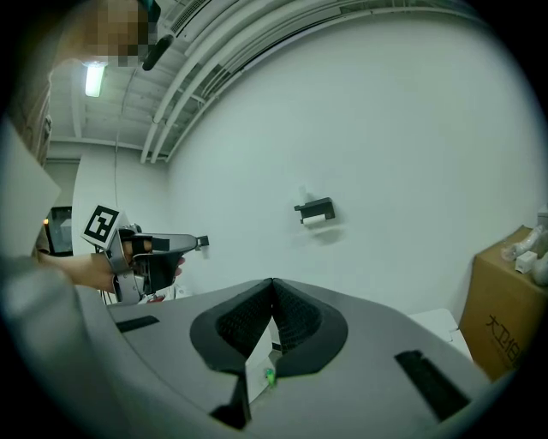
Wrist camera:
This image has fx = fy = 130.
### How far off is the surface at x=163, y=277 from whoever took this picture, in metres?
0.18 m

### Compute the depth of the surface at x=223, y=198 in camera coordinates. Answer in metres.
1.03 m

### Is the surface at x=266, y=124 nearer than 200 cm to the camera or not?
Yes

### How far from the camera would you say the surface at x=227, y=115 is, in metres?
1.00 m

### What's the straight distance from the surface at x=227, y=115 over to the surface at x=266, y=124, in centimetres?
56 cm

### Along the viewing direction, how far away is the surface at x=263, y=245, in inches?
33 in

